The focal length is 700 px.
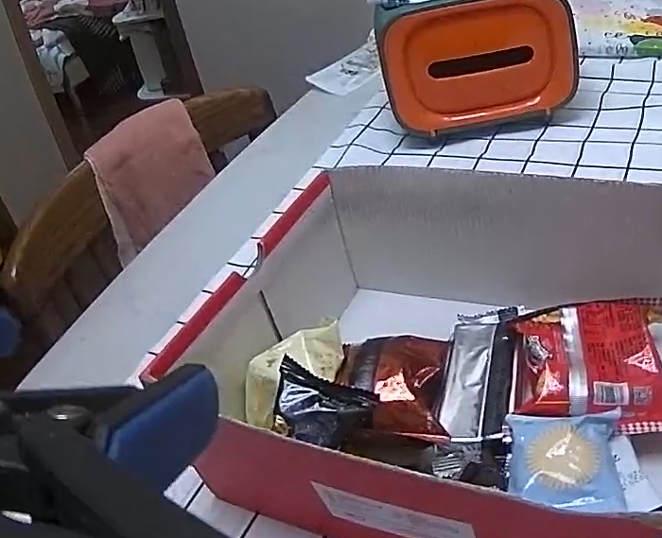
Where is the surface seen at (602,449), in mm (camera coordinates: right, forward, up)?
(133, 327, -93)

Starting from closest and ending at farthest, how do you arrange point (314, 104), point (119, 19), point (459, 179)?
point (459, 179) → point (314, 104) → point (119, 19)

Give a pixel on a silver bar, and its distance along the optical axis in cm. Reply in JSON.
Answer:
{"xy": [468, 376], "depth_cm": 41.8}

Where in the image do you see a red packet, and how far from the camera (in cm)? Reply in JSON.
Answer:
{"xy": [596, 364], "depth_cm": 37.3}

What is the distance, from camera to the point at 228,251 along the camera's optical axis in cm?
64.2

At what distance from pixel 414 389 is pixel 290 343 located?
3.40 inches

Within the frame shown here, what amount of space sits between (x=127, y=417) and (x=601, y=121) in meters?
0.653

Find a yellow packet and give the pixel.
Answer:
(299,349)

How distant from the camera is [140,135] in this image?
85.4cm

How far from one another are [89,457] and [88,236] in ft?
2.583

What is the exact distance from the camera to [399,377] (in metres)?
0.389

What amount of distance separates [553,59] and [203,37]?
0.895 meters

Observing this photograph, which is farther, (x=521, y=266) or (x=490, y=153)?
(x=490, y=153)

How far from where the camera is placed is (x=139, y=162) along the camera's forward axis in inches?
33.49

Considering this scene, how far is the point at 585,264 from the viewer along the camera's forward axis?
0.431m

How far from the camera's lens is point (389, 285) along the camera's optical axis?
0.529m

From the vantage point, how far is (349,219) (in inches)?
20.04

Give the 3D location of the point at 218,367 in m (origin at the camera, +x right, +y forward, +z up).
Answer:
(-0.067, 0.411, -0.058)

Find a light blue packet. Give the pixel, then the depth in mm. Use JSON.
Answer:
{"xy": [563, 459], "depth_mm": 322}

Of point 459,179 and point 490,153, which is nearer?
point 459,179

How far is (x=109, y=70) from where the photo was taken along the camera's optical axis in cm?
348.4
